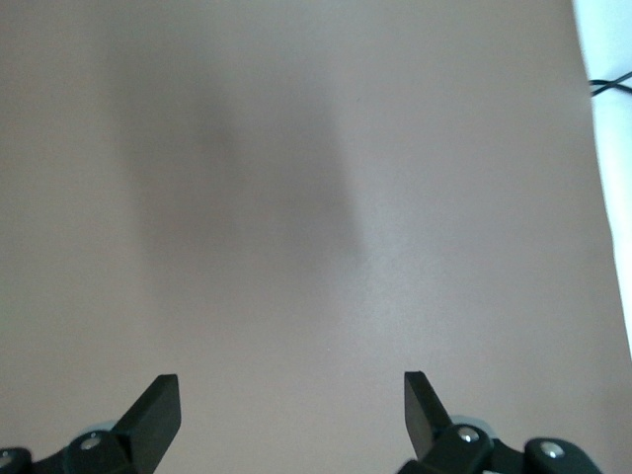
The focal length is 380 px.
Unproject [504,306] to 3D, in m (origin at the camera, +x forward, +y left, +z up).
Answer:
(0.498, -0.243, -0.089)

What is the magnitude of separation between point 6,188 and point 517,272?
71.4cm

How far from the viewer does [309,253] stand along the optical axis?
51.2 centimetres

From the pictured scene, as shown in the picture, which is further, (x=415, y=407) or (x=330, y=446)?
(x=330, y=446)

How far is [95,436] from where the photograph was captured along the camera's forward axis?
0.104 m

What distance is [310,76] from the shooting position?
1.647 ft

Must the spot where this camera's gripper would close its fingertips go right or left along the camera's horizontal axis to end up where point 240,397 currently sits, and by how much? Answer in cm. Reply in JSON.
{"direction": "left", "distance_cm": 9.7}

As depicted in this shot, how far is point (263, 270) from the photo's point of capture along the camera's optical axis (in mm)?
517

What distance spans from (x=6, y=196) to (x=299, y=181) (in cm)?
42.1

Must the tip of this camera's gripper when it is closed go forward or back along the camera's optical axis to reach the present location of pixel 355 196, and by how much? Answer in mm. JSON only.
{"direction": "forward", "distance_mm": 341}

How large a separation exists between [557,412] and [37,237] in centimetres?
75.2

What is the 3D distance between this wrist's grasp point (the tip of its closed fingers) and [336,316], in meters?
0.354

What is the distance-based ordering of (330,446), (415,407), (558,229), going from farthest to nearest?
(330,446) > (558,229) > (415,407)

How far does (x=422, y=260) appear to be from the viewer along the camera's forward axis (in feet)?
1.648

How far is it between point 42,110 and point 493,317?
67.8 cm

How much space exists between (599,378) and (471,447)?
1.734 ft

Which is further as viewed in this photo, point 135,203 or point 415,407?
point 135,203

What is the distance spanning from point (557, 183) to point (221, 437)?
1.858 ft

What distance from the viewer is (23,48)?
0.527 metres

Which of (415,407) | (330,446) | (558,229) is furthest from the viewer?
(330,446)

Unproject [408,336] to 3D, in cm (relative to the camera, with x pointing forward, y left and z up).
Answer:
(50.8, -12.0, -13.0)

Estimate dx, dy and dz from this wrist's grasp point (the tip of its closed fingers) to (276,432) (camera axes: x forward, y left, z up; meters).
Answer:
(0.362, 0.046, -0.208)

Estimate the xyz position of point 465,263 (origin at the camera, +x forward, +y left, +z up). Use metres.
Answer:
(0.499, -0.193, -0.032)

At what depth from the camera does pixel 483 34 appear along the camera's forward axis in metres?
0.485

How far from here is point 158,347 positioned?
533 mm

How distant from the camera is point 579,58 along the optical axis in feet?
1.570

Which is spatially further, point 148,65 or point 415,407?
point 148,65
